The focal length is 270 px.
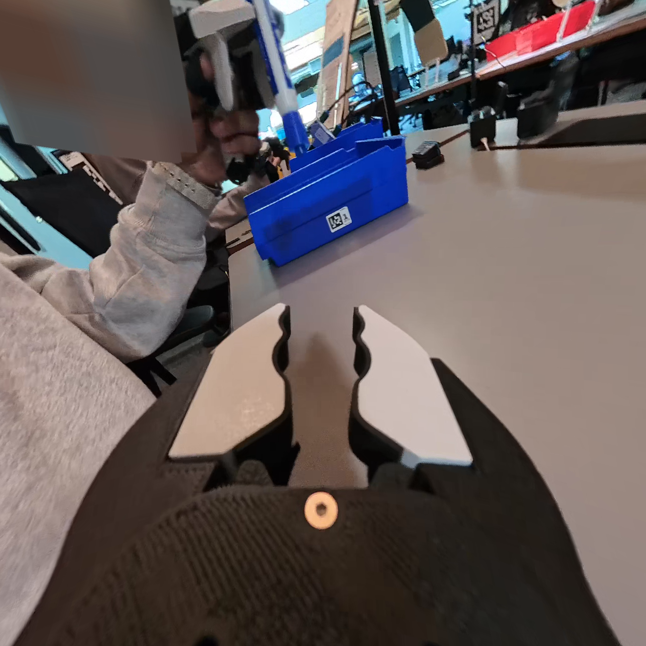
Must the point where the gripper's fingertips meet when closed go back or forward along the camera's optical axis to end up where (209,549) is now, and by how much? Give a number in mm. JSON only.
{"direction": "back", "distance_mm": 100}

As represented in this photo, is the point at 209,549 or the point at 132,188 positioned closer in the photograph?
the point at 209,549

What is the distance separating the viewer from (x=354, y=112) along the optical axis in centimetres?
350.3

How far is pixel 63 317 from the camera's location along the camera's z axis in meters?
0.292

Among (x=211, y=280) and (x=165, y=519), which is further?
(x=211, y=280)

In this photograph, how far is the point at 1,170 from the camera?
3308 mm

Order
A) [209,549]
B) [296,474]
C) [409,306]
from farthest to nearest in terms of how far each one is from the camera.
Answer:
1. [409,306]
2. [296,474]
3. [209,549]

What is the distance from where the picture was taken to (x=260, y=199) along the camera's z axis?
1.949ft

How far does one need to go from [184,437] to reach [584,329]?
25.2 cm

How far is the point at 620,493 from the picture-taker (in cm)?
12.5

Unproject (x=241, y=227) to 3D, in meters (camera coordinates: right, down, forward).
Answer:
(-0.250, -0.295, 0.835)

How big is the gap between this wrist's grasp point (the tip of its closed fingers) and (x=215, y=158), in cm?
26.6

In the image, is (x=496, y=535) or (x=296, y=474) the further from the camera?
(x=296, y=474)

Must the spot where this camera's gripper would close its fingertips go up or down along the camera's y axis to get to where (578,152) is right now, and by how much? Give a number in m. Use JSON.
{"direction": "up", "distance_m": 0.243}

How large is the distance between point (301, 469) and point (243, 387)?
138 mm

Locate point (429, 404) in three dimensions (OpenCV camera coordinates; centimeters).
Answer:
(3.0, 2.3, 7.7)

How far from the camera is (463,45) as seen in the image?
274.0 cm

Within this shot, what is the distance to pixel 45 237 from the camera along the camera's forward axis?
338.5 cm

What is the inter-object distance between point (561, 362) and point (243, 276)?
1.563 ft

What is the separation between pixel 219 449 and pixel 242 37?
0.309 m

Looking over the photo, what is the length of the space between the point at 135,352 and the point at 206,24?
0.346m

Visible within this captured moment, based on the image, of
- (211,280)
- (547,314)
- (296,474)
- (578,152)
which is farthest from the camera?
(211,280)

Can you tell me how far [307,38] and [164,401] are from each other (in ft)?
22.685

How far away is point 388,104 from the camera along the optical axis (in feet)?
4.434

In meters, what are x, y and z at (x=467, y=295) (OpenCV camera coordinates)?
(0.138, -0.026, 0.259)

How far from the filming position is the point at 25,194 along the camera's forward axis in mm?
802

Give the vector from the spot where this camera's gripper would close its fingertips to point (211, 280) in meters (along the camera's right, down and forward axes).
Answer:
(-0.381, -0.137, 0.778)
